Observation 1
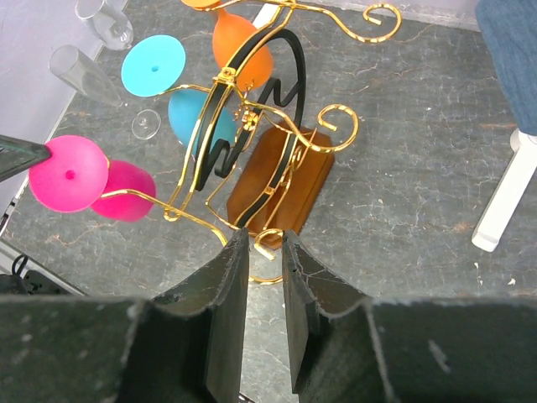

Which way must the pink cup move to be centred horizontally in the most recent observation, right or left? Right.
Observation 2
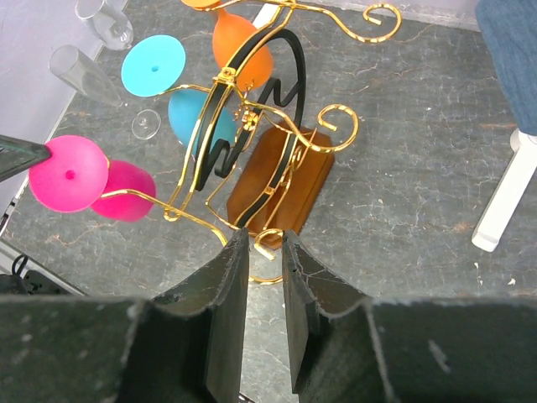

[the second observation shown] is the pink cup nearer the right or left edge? Left.
